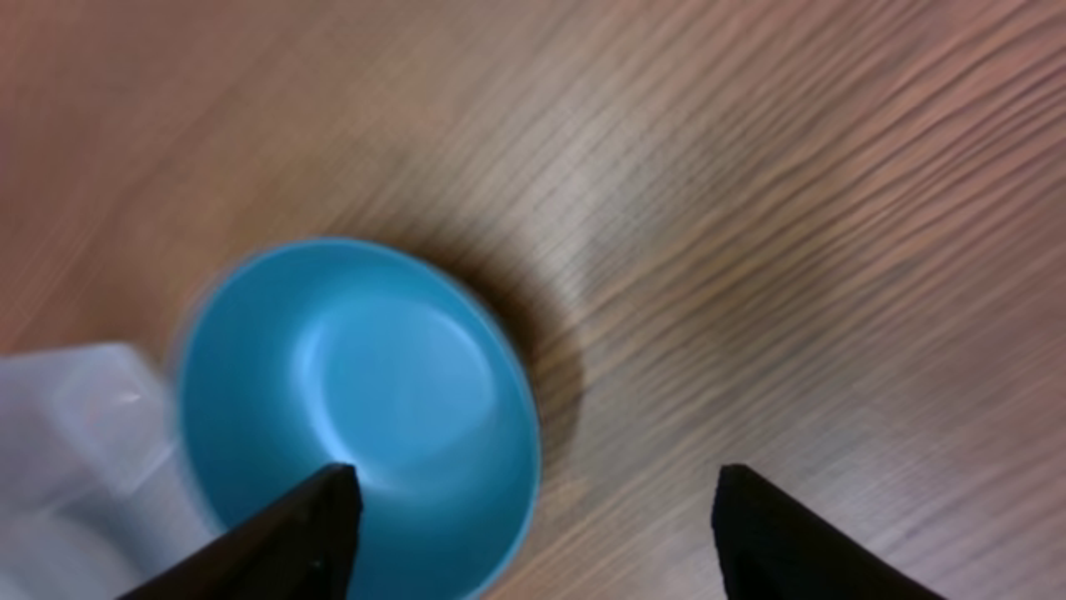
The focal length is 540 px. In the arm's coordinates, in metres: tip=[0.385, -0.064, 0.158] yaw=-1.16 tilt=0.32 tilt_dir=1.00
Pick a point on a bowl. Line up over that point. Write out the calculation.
Bowl: pixel (350, 367)
Going straight down, the gripper lands at: (594, 315)
Offset right in the picture ~ -0.128 m
Offset up in the picture ~ -0.034 m
Picture right, in the arm's axes = (cos(yaw), sin(yaw)) = (cos(-1.16), sin(-1.16)) = (0.399, -0.917)
Picture up, in the arm's axes = (-sin(yaw), cos(yaw)) = (0.917, 0.399)
Move = offset right * picture right + offset up * picture up = -0.128 * (0.399, -0.917) + (-0.034) * (0.917, 0.399) = (-0.082, 0.104) m
Target = tip + move = (0.385, -0.064) + (-0.082, 0.104) = (0.303, 0.040) m
Length of the move = sqrt((-0.082)**2 + 0.104**2) = 0.132 m
Lined up to begin with (within 0.02 m)? 0.132 >= 0.02, so no
